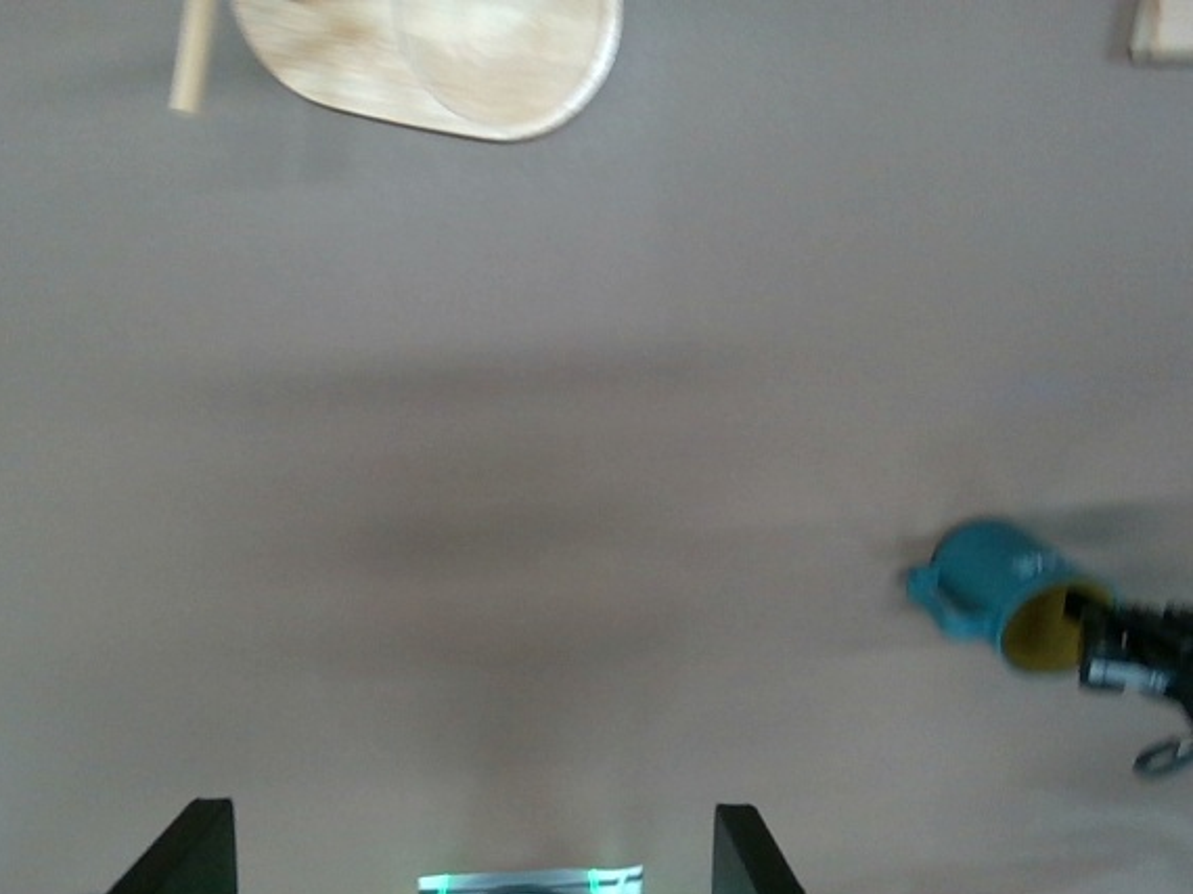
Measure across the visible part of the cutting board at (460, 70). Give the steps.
Physical size ≈ 19.5 cm
Edges: (268, 70), (608, 70)
Apparent size = 608 - 268 = 340 px
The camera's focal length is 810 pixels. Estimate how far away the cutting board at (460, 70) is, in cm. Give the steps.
Depth = focal length · physical size / apparent size = 810 · 19.5 / 340 = 46.5 cm
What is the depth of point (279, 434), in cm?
54.6
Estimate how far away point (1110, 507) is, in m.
0.59
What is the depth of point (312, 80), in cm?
46.5
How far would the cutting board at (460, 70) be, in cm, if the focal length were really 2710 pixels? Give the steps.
Depth = focal length · physical size / apparent size = 2710 · 19.5 / 340 = 155.4 cm
